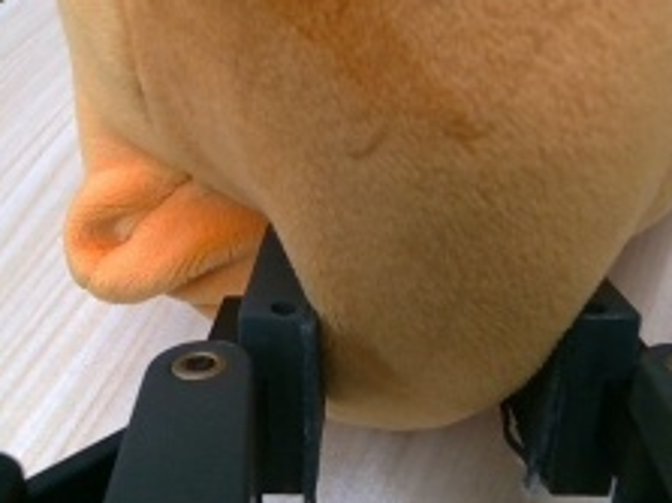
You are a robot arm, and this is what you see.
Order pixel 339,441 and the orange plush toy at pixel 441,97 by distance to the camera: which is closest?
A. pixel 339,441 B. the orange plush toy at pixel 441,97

B

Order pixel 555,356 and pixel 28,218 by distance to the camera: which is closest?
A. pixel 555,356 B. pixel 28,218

A

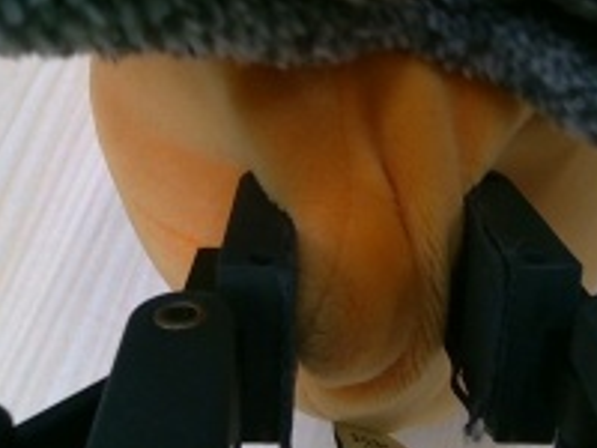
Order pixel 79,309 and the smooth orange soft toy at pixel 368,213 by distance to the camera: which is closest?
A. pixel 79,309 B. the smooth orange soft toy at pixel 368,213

B

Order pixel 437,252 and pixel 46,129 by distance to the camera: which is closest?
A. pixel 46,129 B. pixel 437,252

B

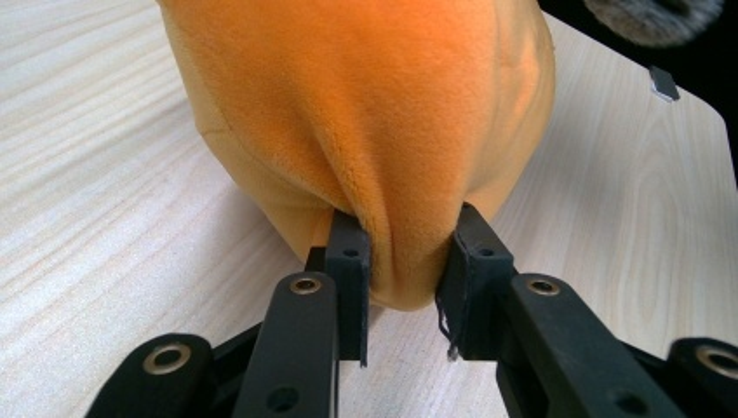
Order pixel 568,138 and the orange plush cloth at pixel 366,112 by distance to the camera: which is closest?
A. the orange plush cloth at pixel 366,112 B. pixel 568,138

A

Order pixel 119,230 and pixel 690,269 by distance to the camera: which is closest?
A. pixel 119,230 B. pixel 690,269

A

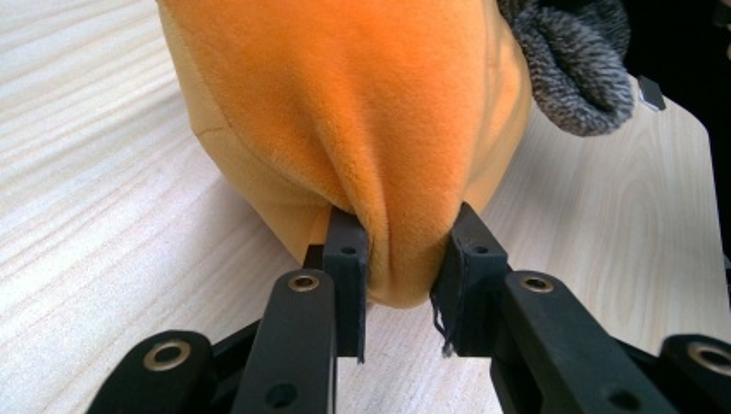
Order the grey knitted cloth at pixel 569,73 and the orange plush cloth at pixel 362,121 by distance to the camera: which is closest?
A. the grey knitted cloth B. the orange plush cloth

B

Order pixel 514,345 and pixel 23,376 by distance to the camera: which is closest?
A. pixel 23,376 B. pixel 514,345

B

